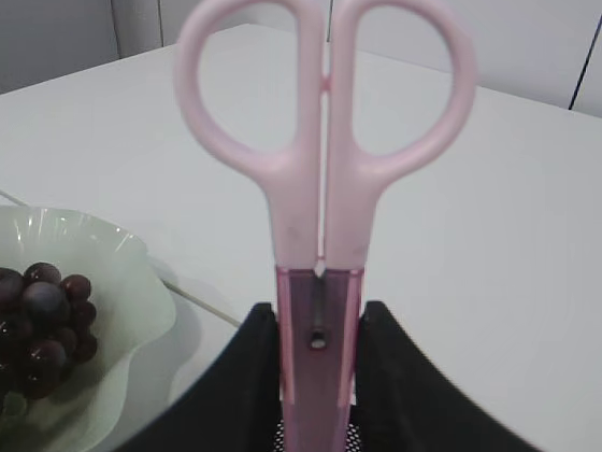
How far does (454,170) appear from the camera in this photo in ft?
1.78

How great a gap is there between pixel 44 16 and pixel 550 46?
908 millimetres

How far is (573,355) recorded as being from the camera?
346 millimetres

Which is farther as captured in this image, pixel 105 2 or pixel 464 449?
pixel 105 2

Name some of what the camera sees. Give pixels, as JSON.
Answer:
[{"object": "pink scissors", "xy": [320, 183]}]

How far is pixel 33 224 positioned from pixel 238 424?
0.33m

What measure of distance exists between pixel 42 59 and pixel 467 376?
41.15 inches

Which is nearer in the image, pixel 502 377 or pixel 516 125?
pixel 502 377

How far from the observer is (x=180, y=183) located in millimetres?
502

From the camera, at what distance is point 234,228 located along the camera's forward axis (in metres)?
0.45

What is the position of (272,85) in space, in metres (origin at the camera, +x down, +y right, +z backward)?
(-0.191, -0.039, -0.714)

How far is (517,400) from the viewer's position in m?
0.32

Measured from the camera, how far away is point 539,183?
1.724 ft

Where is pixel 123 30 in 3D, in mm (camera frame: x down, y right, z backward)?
(-430, -391, -1171)

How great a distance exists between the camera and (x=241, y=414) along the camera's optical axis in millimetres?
77

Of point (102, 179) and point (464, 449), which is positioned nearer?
point (464, 449)

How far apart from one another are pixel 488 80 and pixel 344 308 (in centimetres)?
75.0

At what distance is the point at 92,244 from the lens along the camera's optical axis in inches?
13.86
